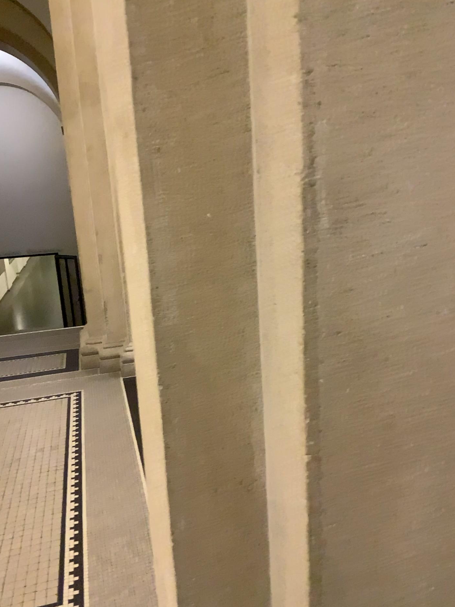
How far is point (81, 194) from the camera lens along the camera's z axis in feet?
14.7

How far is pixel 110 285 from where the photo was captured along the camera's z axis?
4591mm

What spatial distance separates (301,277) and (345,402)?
0.66ft

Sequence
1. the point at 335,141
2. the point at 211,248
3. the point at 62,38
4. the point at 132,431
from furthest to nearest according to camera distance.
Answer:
the point at 62,38
the point at 132,431
the point at 211,248
the point at 335,141

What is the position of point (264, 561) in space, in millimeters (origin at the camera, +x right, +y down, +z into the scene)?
(72, 498, 1007)

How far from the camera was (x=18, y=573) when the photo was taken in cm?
220

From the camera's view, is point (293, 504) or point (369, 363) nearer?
point (369, 363)

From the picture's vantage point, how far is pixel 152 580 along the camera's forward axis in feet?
6.81

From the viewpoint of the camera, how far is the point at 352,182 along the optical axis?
69 centimetres

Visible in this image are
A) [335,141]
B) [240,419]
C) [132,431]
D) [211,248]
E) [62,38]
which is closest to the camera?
[335,141]

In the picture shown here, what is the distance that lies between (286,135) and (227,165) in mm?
142

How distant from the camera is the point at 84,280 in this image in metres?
4.73

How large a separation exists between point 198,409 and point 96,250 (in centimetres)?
392

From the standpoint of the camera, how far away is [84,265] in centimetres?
470

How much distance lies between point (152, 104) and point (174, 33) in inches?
4.2

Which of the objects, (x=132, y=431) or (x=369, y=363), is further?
(x=132, y=431)

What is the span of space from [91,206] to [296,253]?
4059 millimetres

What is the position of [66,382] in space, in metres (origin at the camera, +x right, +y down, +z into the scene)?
(-1.35, 0.67, 4.37)

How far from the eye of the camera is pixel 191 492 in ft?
3.05

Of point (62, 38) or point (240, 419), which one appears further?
point (62, 38)

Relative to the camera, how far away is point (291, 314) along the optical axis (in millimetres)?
761

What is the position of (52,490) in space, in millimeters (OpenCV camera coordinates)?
(-944, 1006, 2797)

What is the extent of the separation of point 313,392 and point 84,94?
13.9 feet
